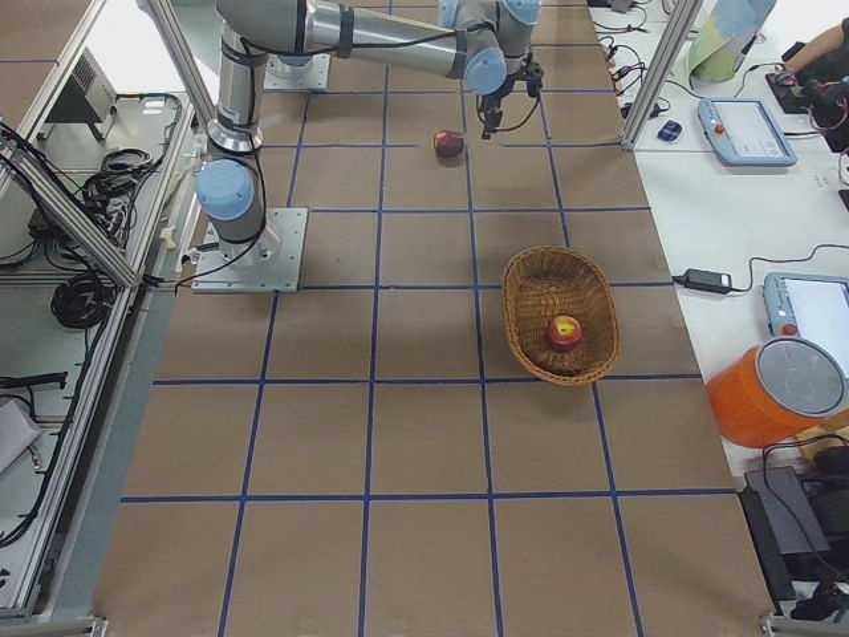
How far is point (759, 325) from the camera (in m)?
1.203
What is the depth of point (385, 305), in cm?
115.5
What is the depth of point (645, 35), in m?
1.796
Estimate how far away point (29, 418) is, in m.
1.664
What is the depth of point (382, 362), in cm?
108.5
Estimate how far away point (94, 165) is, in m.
2.290
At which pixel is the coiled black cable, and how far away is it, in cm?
(80, 301), 199.1 cm
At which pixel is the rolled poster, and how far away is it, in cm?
(727, 32), 148.5 cm
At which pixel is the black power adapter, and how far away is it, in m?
(695, 279), 1.259 m
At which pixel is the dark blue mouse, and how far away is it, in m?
(671, 130), 1.520 m
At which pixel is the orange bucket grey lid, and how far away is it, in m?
(775, 392), 0.909 m
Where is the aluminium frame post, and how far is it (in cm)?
(677, 28), 110.6 cm
